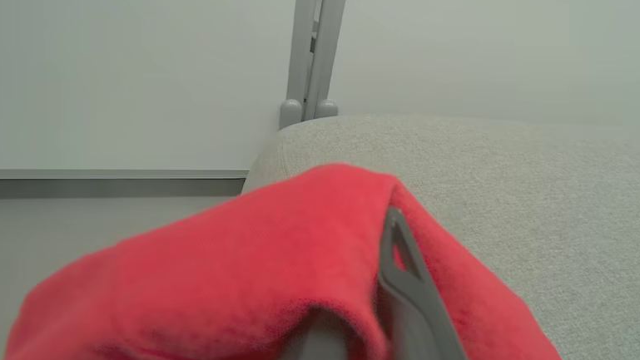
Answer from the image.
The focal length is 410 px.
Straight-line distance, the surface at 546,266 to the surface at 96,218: 72.3 cm.
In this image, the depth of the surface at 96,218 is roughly 75.1 cm.
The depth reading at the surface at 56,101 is 67.0 cm.
